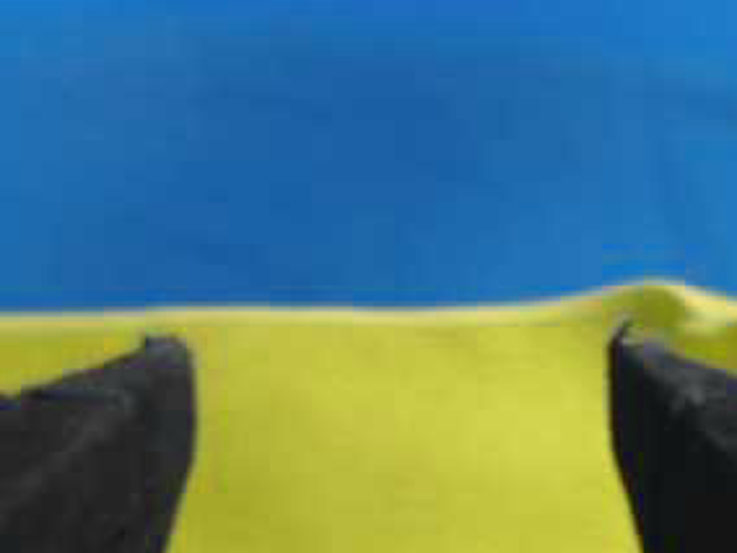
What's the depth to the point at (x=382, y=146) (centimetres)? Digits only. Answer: 50.9
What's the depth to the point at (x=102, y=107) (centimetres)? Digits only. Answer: 51.9
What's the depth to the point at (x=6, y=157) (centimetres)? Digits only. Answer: 50.1
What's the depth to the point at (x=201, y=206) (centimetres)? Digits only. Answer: 48.7
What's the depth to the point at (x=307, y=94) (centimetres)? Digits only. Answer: 52.7
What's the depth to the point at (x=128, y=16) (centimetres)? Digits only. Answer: 55.5
